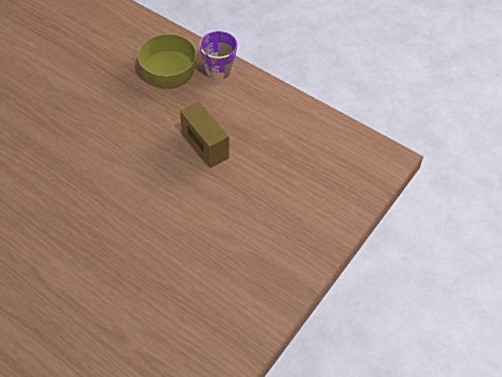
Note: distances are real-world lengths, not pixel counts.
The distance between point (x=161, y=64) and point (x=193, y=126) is 0.159 m.
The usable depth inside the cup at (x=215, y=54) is 0.046 m.
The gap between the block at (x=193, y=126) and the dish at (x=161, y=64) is 0.066 m.
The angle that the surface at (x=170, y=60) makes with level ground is 0 degrees.
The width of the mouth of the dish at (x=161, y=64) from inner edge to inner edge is 0.077 m.
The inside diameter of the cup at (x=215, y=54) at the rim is 0.047 m.
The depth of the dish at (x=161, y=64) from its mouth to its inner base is 0.028 m.
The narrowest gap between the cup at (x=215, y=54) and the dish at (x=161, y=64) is 0.007 m.
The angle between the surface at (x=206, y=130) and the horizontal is 0 degrees.
